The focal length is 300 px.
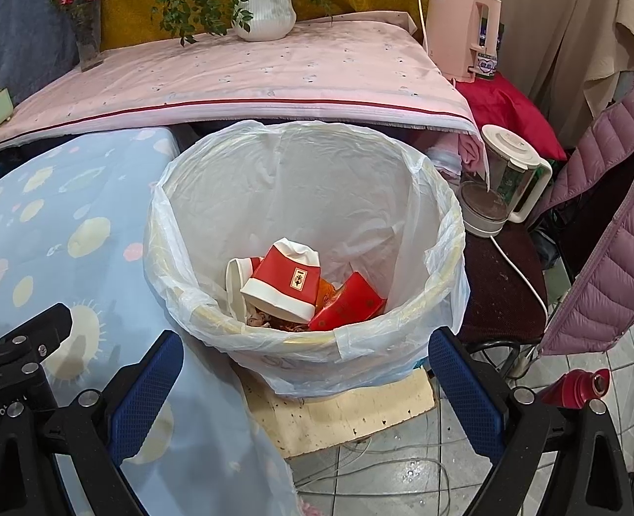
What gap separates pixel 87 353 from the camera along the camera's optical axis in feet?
0.506

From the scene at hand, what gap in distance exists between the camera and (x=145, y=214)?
238 millimetres

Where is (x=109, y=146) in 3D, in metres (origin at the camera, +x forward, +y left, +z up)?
(0.336, 0.293, 0.156)

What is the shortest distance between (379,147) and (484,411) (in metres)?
0.271

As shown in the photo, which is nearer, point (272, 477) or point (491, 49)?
point (272, 477)

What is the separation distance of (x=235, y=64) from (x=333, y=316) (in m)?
0.451

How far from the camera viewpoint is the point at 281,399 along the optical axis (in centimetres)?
36.4

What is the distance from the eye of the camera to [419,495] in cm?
62.7

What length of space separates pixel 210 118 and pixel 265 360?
30.9 centimetres

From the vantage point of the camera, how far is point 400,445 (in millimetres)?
730

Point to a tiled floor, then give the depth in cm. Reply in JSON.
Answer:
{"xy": [452, 484], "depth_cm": 63.7}

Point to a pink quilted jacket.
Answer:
(625, 213)

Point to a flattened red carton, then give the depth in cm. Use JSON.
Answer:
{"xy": [349, 304], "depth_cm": 35.3}

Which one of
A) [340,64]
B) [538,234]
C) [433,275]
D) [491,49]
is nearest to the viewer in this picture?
[433,275]

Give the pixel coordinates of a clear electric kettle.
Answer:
[502,183]

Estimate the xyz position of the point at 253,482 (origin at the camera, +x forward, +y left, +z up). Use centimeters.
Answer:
(16.7, 4.3, -15.6)

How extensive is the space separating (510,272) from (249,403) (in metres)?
0.538

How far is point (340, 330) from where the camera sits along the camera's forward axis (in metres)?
0.156

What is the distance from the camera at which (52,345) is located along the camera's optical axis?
99 millimetres

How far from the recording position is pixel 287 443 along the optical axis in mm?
329
